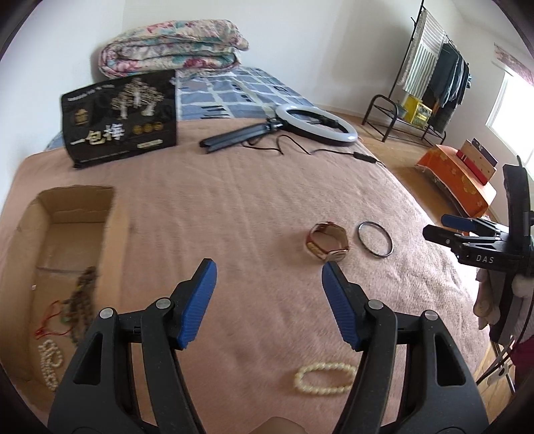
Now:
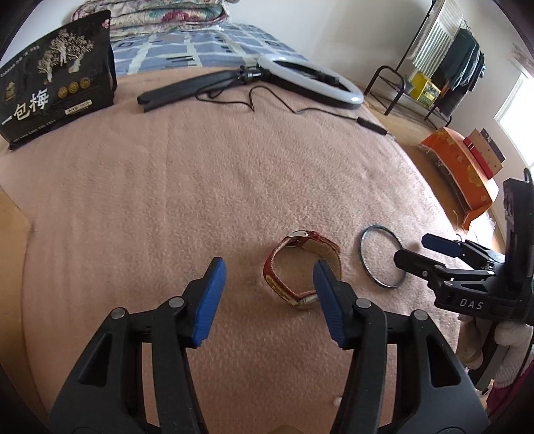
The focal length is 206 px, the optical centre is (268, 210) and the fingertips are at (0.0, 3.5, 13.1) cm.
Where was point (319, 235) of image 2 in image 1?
[333, 223]
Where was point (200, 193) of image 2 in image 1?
[263, 205]
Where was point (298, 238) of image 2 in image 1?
[322, 225]
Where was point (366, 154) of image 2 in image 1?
[360, 178]
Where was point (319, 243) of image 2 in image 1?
[334, 227]
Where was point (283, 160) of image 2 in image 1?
[307, 186]
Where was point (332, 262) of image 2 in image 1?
[343, 239]
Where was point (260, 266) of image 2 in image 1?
[303, 241]
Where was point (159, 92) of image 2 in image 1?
[216, 139]
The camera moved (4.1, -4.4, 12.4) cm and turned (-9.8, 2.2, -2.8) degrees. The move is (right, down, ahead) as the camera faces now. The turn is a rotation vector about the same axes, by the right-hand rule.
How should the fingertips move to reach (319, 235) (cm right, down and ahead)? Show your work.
Same point in image 1: (333, 223)
Lens distortion: small
Without the rotation = (333, 223) rotated by (9.8, -2.2, 2.8) degrees = (325, 191)
Parallax in y = 191 - 235 = -44 px
Pixels from centre = 191 - 210 = -19 px
Depth = (focal length * move down - pixels from centre * move ahead) / parallax = (206 * (-4.4) - (-19) * 12.4) / (-44) = (-906.4 - (-235.6)) / (-44) = -670.8 / (-44) = 15.2 cm
Right of the camera = (x - centre x) * depth / focal length = (319 - 268) * 15.2 / 206 = 3.8 cm
Down from the camera = (y - centre y) * depth / focal length = (235 - 210) * 15.2 / 206 = 1.8 cm
From the fingertips = (right, down, depth) - fingertips = (3.8, 1.8, 15.2) - (0.0, 3.5, 13.1) = (3.8, -1.7, 2.1) cm
Between the fingers? no
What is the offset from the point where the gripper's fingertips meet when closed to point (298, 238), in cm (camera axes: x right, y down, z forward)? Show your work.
Same point in image 1: (322, 225)
Lens distortion: small
Without the rotation = (322, 225) rotated by (9.8, -2.2, 2.8) degrees = (314, 192)
Parallax in y = 192 - 238 = -46 px
Pixels from centre = 192 - 210 = -18 px
Depth = (focal length * move down - pixels from centre * move ahead) / parallax = (206 * (-4.4) - (-18) * 12.4) / (-46) = (-906.4 - (-223.2)) / (-46) = -683.2 / (-46) = 14.9 cm
Right of the camera = (x - centre x) * depth / focal length = (298 - 268) * 14.9 / 206 = 2.2 cm
Down from the camera = (y - centre y) * depth / focal length = (238 - 210) * 14.9 / 206 = 2.0 cm
From the fingertips = (right, down, depth) - fingertips = (2.2, 2.0, 14.9) - (0.0, 3.5, 13.1) = (2.2, -1.5, 1.8) cm
Between the fingers? no
